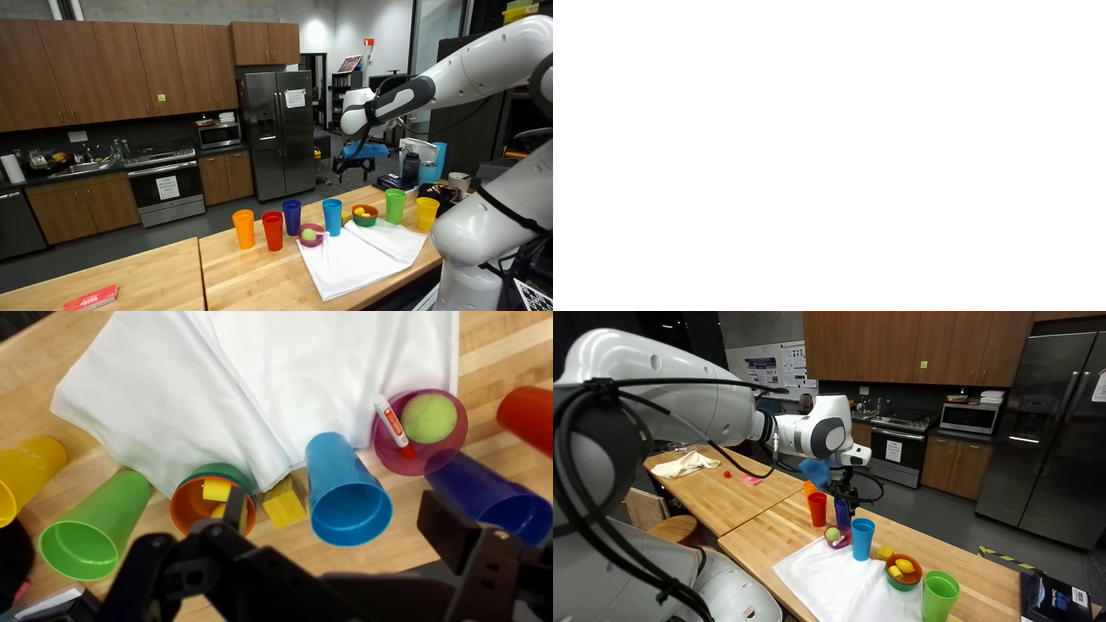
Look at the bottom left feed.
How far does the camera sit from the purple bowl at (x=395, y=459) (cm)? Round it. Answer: 45 centimeters.
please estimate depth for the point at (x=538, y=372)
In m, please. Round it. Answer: 0.42 meters.
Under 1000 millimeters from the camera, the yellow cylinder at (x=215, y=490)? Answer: Yes.
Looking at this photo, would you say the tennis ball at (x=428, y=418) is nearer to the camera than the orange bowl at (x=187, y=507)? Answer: Yes.
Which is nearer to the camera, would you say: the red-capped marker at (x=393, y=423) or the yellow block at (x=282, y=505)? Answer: The red-capped marker.
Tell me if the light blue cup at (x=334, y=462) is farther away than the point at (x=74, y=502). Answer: No.
